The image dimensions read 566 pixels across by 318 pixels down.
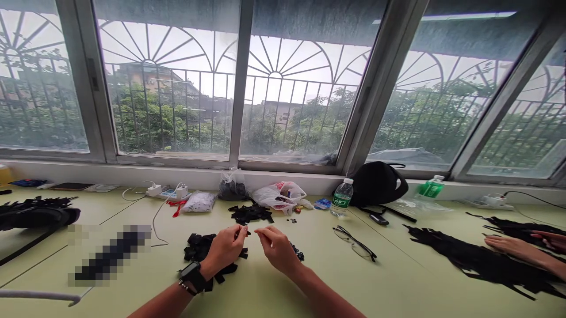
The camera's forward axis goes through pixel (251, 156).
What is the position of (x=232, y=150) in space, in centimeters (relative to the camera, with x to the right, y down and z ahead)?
(-10.5, -4.5, 77.7)

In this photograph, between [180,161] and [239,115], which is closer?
[239,115]

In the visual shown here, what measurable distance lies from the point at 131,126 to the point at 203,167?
636.4cm

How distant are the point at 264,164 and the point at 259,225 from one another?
0.510 m

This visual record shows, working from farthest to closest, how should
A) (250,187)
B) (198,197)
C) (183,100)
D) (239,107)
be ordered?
(183,100) > (250,187) > (239,107) > (198,197)

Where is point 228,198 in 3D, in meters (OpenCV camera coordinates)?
(-0.114, 0.274, 0.673)

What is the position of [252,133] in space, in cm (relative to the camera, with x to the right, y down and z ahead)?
(4.3, -148.9, 673.9)

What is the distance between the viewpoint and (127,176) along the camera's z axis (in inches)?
48.93

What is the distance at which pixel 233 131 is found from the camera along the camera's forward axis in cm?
74.3

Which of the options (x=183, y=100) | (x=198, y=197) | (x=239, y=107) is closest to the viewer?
(x=198, y=197)

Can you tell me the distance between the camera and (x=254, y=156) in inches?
44.66

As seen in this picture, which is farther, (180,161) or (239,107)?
(180,161)

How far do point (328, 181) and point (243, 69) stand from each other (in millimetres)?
932

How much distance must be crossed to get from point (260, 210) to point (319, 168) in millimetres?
567

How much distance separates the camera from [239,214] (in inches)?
21.63

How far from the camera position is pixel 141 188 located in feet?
2.286

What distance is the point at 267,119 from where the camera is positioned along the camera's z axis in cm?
610.6

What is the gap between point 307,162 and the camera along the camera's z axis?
0.948 m

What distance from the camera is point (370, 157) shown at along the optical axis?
1073 mm

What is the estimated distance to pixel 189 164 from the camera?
2.687 ft

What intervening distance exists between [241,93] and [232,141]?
31.8 centimetres

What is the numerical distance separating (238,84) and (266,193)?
2.309 ft

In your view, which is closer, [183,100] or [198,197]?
[198,197]
